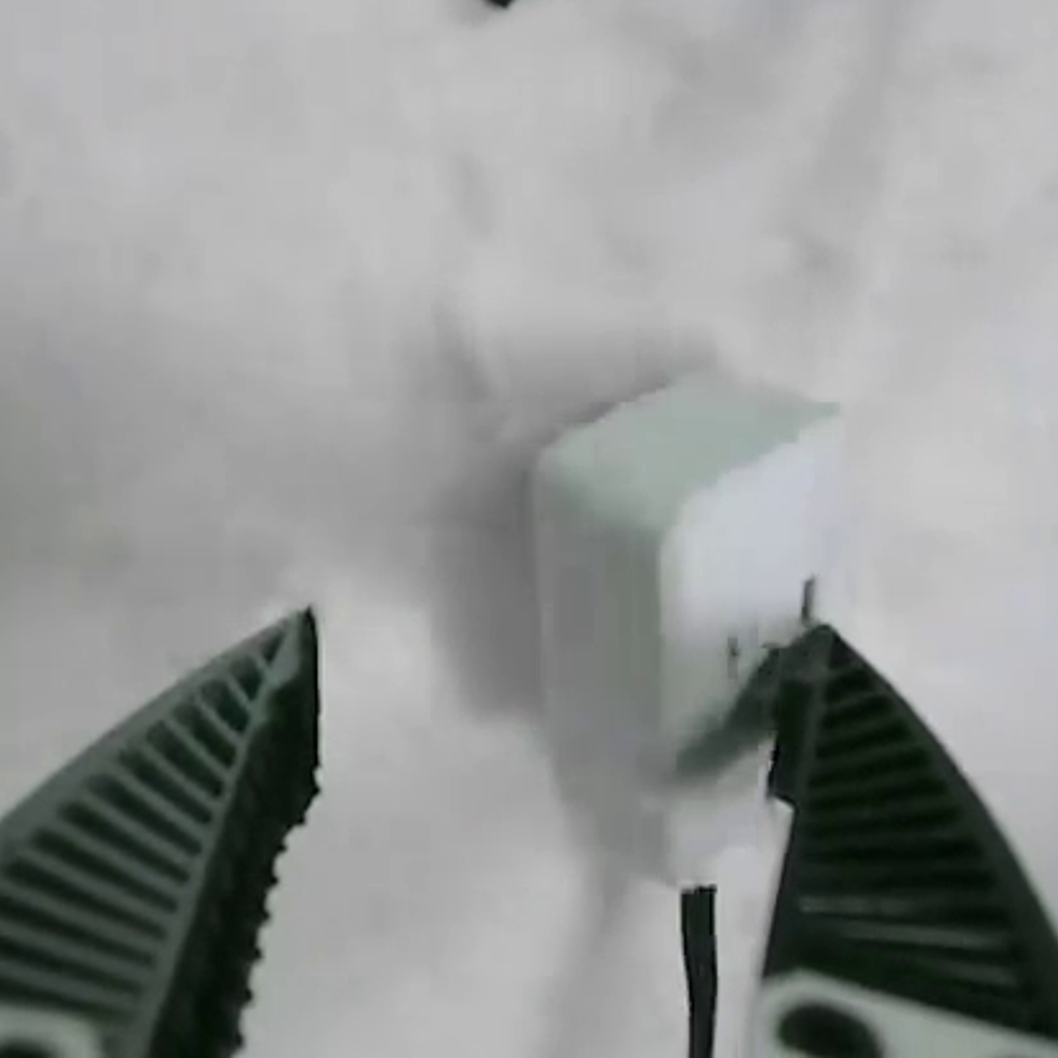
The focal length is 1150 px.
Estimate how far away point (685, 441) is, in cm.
11.3
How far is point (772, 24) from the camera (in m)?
0.101
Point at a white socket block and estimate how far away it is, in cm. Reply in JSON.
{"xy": [682, 508], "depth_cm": 10.6}
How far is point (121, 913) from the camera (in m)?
0.085
